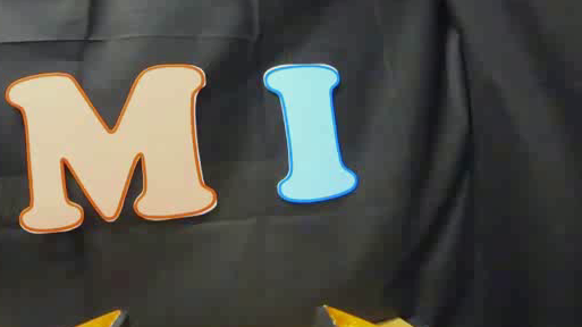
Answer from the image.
Along the viewing direction, how far away is the black cloth wall located at (515, 141) (m)?
0.83 metres

Find the depth of the spot at pixel (166, 100). [m]
0.66 metres

Which of the spot at pixel (177, 241) and the spot at pixel (475, 244) is at the greater distance from the camera?
The spot at pixel (475, 244)

How far into the scene is the spot at pixel (140, 187), counting from the camera (m)?
0.64 metres

